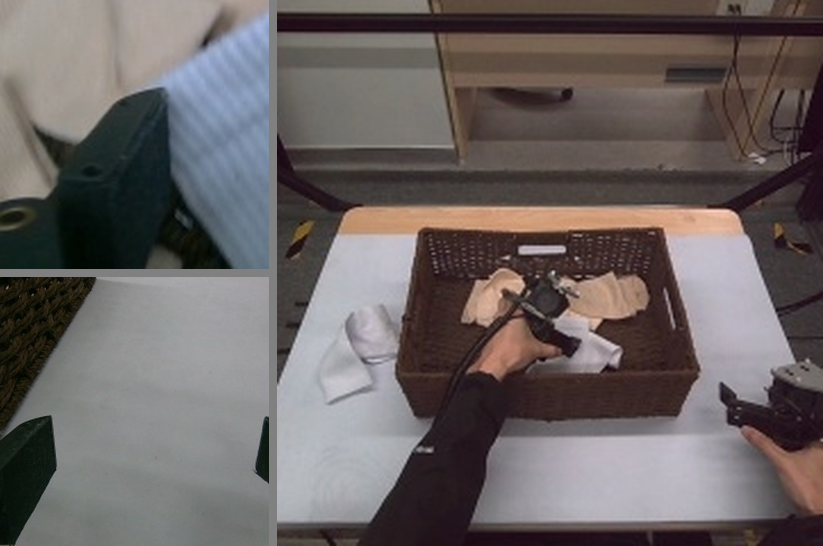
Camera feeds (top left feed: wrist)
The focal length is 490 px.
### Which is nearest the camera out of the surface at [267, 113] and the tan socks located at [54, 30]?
the surface at [267, 113]

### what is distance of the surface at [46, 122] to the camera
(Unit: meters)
around 0.126 m

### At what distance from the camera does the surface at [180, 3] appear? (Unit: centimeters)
around 11.4 cm

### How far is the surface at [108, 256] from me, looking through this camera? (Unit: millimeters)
around 70 mm

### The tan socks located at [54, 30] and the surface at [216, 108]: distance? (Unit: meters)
around 0.056 m

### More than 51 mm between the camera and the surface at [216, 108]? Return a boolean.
true

